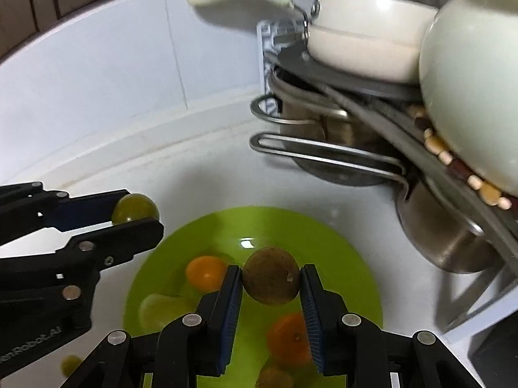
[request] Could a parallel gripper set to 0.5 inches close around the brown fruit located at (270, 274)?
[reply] no
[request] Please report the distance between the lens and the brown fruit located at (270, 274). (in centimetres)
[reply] 10.9 centimetres
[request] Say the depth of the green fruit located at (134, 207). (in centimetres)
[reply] 12.9 centimetres
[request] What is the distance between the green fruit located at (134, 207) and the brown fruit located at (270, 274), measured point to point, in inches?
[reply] 3.3 inches
